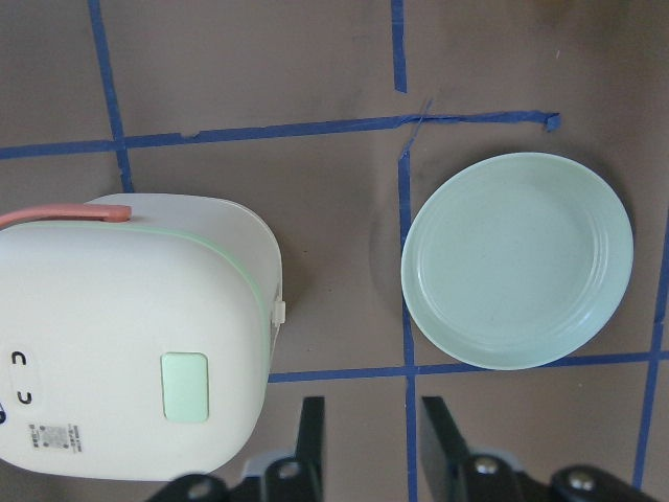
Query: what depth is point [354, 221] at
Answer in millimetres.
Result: Its depth is about 435 millimetres.
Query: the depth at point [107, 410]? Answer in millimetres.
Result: 280 millimetres from the camera.
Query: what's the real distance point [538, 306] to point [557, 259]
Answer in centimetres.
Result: roughly 4.7 centimetres
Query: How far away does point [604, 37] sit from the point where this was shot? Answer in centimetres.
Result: 38.7 centimetres.
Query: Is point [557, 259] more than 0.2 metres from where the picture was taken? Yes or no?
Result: Yes
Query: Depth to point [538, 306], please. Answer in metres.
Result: Roughly 0.445 metres from the viewpoint.
